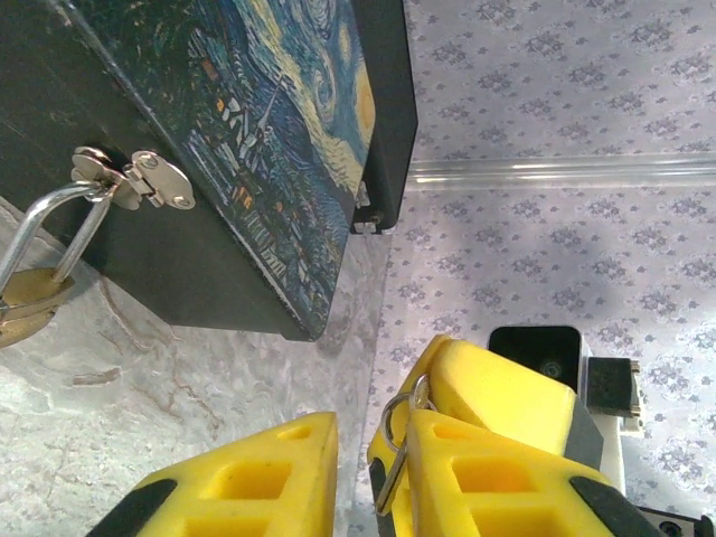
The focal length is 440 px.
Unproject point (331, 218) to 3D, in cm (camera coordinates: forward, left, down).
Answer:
(22.5, 1.6, -2.6)

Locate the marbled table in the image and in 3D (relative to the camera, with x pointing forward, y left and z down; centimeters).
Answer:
(168,392), at (23.7, 10.6, 6.7)

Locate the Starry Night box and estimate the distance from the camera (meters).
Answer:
(280, 123), 0.169 meters

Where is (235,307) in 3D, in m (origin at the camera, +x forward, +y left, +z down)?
(0.193, 0.056, 0.017)

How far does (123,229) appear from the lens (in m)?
0.153

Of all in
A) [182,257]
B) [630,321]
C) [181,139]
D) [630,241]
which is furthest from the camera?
[630,241]

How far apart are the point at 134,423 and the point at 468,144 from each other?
2.401 ft

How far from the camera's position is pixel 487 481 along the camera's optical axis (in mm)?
72

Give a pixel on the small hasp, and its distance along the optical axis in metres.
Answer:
(140, 179), 0.122 metres

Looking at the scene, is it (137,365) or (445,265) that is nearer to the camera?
(137,365)

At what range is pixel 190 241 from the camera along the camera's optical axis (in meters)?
0.150

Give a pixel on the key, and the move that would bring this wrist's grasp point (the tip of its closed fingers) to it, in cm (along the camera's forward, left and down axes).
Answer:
[392,474], offset (2.2, -0.6, 1.9)

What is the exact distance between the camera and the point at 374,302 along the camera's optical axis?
0.652m

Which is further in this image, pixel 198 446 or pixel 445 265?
pixel 445 265

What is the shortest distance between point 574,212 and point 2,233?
0.809 m

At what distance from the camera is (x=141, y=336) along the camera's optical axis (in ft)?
0.712

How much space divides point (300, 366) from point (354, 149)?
0.727 ft

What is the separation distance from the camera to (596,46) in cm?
59.5

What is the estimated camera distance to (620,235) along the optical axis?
74.1cm

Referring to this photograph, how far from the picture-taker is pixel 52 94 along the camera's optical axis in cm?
10.4

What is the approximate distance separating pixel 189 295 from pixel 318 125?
97 mm
